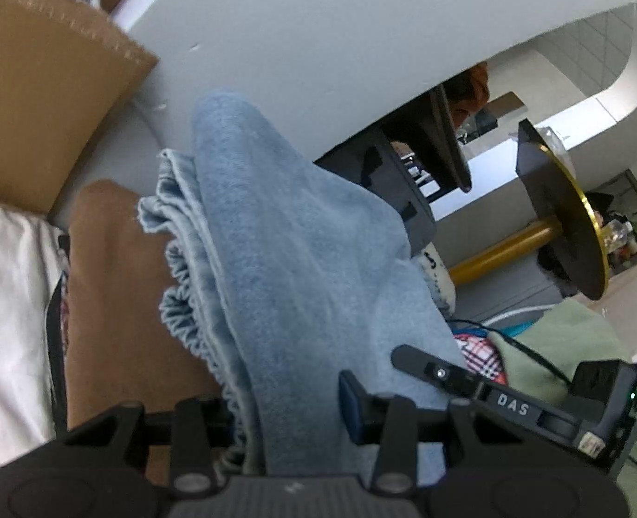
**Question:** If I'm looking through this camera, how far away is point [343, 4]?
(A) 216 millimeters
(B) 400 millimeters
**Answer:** (A)

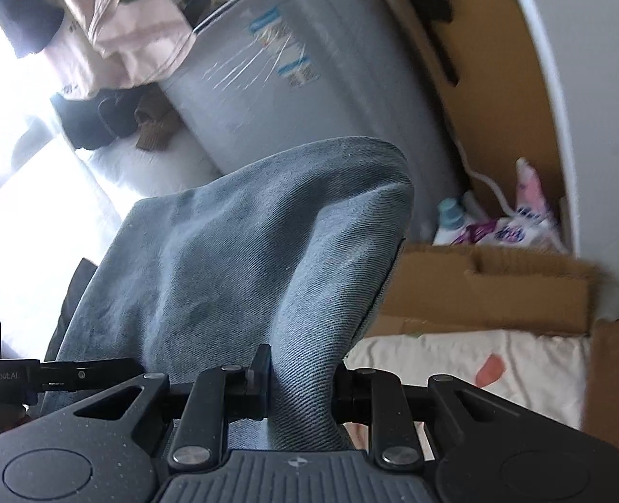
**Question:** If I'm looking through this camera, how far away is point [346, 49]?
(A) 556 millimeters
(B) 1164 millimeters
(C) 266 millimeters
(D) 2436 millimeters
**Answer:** (A)

